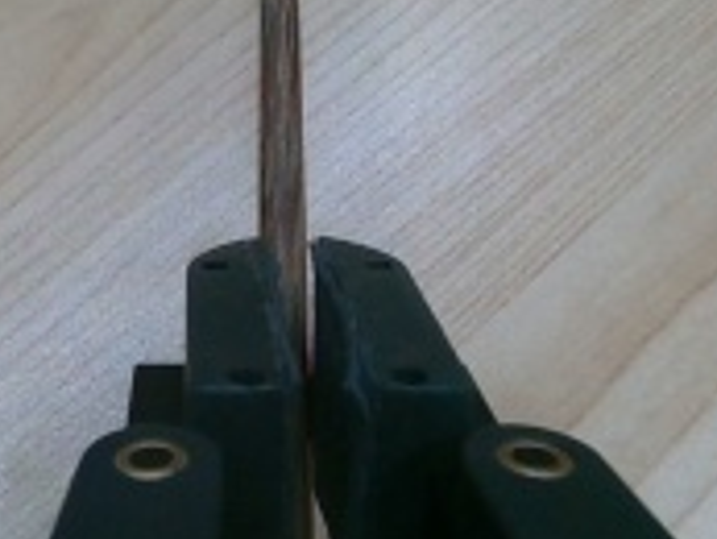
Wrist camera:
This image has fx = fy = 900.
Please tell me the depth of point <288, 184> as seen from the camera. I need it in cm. ~15.0 cm
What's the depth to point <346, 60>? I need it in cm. ~16.5 cm
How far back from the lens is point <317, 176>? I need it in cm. ~15.4 cm
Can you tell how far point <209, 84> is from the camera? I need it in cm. ~16.0 cm
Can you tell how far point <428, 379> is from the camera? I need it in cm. ~8.2 cm
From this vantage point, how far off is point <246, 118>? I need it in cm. ~15.8 cm
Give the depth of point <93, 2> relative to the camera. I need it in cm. ~16.6 cm
